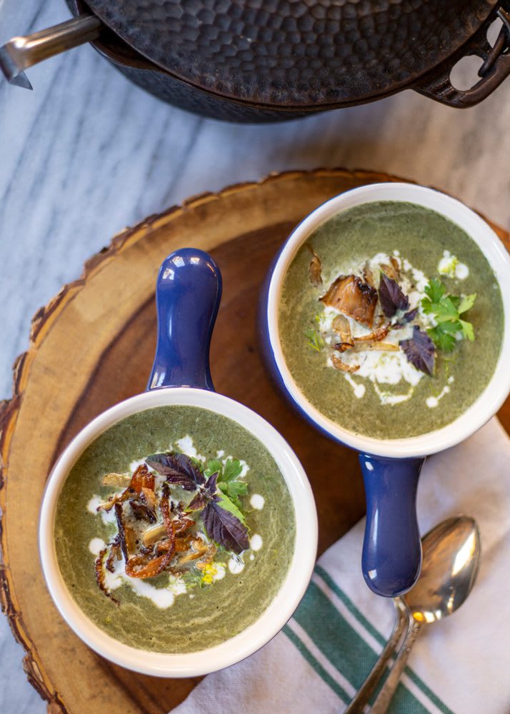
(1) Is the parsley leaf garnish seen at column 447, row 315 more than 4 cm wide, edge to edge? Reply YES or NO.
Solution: NO
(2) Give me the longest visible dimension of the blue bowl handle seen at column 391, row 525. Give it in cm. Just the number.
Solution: 6.2
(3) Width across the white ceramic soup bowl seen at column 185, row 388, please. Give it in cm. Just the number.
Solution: 11.1
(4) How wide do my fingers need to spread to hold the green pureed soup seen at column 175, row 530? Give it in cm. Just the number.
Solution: 10.8
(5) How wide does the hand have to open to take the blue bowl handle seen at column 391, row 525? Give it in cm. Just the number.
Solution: 2.3
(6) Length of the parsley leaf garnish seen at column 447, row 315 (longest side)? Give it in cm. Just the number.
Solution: 3.4
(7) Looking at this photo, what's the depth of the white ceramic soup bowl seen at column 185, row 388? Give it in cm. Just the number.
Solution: 49.1
